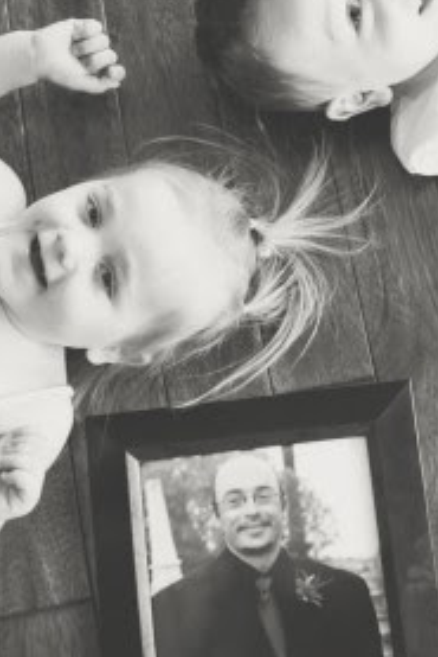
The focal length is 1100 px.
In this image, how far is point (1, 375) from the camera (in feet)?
3.53

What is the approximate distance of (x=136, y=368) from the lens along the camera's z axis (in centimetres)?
116

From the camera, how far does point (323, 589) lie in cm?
111

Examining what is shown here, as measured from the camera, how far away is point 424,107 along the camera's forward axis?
1116 millimetres

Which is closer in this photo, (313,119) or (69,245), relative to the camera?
(69,245)

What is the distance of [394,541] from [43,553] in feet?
1.16

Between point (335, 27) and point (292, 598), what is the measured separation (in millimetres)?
561

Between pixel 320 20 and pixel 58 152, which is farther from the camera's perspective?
pixel 58 152

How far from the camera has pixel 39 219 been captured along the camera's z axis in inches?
40.9

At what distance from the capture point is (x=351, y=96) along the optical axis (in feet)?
3.68

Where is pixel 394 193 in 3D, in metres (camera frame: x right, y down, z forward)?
(0.19, -0.15, 1.19)

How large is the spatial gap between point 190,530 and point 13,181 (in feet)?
1.34

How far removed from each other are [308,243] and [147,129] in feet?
0.74

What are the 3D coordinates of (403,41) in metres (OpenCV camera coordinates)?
(0.18, -0.28, 1.05)

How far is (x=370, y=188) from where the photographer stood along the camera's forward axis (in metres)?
1.20

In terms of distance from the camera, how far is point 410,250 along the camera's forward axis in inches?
46.5

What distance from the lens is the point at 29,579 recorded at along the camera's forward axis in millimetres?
1119

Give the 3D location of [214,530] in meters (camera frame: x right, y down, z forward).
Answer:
(0.00, 0.20, 1.12)

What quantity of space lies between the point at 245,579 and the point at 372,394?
228 mm

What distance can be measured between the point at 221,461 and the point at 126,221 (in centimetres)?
29
